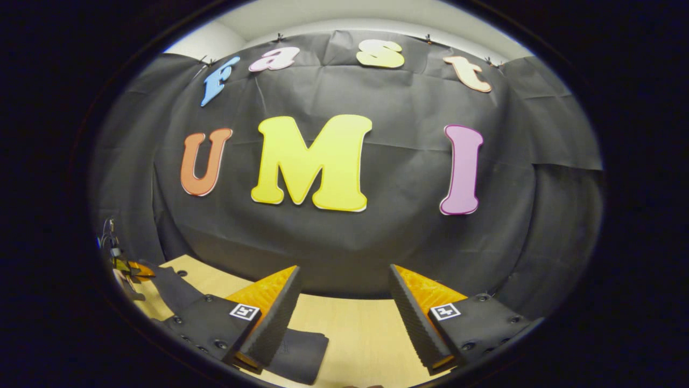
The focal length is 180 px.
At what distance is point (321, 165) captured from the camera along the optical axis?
1.657 feet

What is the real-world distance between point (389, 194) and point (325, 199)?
0.626ft

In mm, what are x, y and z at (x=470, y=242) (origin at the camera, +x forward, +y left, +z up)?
(510, -474, -189)

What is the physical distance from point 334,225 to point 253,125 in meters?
0.512

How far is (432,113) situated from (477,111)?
224 millimetres

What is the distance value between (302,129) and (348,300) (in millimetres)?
720

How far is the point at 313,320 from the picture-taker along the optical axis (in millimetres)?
416

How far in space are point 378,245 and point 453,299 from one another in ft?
1.475

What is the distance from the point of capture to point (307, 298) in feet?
1.794

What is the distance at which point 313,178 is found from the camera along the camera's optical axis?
20.04 inches

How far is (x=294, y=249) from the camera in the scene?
1.740 feet

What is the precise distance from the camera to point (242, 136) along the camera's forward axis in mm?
538

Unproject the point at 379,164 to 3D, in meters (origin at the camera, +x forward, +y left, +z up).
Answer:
(0.492, -0.098, 0.112)

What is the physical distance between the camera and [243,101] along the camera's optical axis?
0.542m

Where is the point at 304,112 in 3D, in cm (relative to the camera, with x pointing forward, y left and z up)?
(51.5, 14.0, 33.4)

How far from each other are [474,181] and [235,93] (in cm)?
107.5

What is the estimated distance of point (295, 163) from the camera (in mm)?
512

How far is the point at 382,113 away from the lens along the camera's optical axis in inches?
19.59
